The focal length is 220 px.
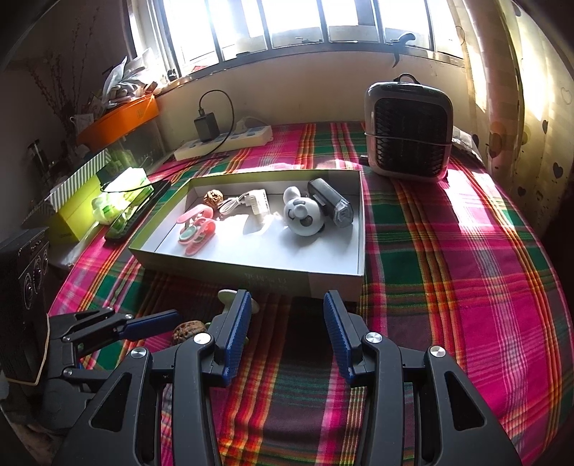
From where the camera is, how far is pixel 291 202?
8.82 inches

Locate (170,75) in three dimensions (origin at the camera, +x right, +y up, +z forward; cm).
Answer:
(-34.4, 49.3, 45.3)

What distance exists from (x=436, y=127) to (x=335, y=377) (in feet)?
0.905

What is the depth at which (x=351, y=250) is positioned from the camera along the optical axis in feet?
0.648

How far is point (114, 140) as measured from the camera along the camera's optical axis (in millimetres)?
392

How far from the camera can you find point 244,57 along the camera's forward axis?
0.409 metres

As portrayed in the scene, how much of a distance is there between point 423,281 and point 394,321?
0.156ft

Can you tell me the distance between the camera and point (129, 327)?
130 millimetres

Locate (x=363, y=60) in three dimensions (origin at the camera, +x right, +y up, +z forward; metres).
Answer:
(0.184, 0.426, 0.367)

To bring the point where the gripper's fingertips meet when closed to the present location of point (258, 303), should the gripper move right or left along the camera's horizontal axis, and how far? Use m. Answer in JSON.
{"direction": "left", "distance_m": 0.023}

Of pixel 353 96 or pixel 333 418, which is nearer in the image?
pixel 333 418

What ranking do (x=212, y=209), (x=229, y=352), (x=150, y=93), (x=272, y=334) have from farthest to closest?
(x=150, y=93), (x=212, y=209), (x=272, y=334), (x=229, y=352)

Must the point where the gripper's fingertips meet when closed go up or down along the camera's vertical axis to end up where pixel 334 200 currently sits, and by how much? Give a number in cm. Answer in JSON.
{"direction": "up", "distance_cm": 7.6}

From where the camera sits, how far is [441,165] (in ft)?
0.713

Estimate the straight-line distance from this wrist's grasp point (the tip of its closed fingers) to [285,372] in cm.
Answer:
5.5

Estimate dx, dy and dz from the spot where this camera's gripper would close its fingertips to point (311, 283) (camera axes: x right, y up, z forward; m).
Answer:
(0.017, 0.006, 0.024)

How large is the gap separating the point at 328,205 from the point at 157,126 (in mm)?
637

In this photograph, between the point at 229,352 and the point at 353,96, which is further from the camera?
the point at 353,96

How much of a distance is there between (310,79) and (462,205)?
0.444m

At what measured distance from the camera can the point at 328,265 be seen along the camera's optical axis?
190 mm

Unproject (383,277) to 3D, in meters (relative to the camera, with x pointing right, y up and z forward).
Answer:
(0.082, -0.032, 0.171)

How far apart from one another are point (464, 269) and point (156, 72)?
2.595ft

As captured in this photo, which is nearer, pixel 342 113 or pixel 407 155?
pixel 407 155

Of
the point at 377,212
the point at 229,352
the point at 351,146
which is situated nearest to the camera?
the point at 229,352

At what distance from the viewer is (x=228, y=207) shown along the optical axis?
10.69 inches

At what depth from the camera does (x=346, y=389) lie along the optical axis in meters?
0.116

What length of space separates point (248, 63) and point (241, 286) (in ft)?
1.785
